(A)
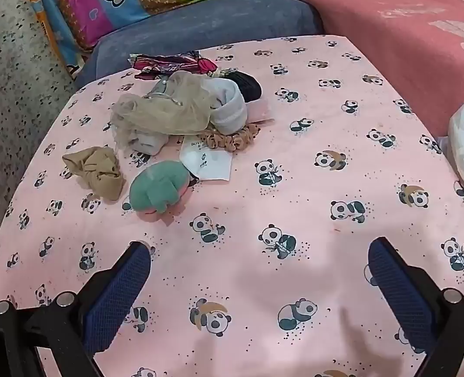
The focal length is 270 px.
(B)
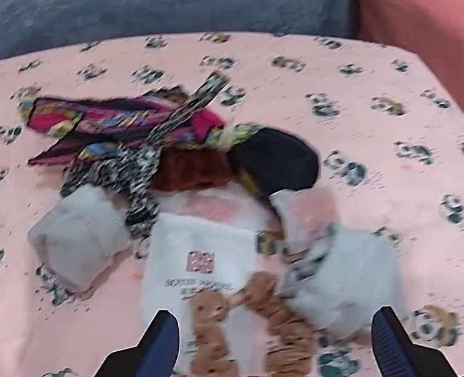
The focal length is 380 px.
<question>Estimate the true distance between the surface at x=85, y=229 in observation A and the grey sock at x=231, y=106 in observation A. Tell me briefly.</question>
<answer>Roughly 23.1cm.</answer>
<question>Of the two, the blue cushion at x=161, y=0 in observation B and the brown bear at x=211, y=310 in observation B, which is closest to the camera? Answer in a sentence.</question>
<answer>The brown bear sits closer.</answer>
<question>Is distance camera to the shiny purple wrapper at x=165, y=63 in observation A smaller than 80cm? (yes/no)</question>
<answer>Yes</answer>
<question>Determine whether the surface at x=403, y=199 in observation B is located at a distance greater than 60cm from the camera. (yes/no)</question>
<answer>No</answer>
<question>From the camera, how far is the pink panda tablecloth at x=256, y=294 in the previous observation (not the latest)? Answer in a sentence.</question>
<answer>It's 21.6cm away.</answer>
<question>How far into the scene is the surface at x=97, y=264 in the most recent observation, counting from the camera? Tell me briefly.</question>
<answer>Maybe 20.8cm.</answer>
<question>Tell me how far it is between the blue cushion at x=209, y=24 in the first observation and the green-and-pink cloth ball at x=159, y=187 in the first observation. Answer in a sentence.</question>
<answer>I'd say 64.5cm.</answer>
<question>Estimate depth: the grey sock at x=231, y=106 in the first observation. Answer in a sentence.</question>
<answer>It's 28.9cm away.</answer>
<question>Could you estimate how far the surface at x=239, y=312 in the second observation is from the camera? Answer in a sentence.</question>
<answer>Its depth is about 20.4cm.</answer>
